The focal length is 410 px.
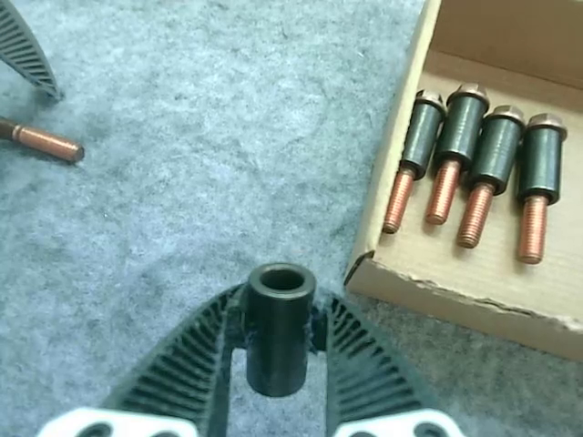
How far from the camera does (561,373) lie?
172 mm

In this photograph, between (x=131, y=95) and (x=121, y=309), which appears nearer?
(x=121, y=309)

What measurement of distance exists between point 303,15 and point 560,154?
158 mm

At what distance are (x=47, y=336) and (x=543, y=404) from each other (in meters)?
0.202

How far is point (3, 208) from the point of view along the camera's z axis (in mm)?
186

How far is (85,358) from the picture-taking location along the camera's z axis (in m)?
0.163

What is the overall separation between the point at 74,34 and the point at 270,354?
0.702ft

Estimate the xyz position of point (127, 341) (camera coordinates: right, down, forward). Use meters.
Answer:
(-0.070, 0.050, 0.167)

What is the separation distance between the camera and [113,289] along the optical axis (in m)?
0.174

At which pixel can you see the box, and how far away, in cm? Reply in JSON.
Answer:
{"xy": [474, 283], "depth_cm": 18.3}

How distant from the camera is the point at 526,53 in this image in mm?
219

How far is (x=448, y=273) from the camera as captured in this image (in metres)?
0.184

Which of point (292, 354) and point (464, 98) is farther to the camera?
point (464, 98)

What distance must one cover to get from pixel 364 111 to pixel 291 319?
14.1 cm

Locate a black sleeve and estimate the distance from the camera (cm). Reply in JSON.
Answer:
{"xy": [278, 338], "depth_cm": 11.2}

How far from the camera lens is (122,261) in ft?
0.588

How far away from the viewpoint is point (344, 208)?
0.641ft

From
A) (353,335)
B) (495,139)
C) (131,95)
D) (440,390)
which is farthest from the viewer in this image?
(131,95)

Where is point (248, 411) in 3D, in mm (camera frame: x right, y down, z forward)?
(-21, 75, 160)
